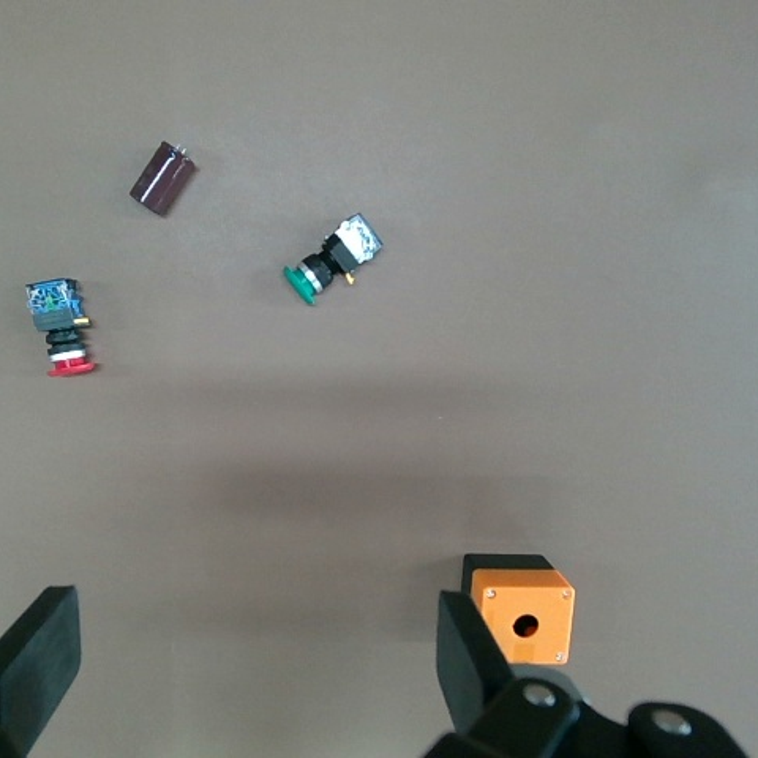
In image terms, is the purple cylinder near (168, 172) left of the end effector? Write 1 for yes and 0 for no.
1

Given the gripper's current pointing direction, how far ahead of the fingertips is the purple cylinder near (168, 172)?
To be level with the purple cylinder near (168, 172), the gripper must still advance 34.4 centimetres.

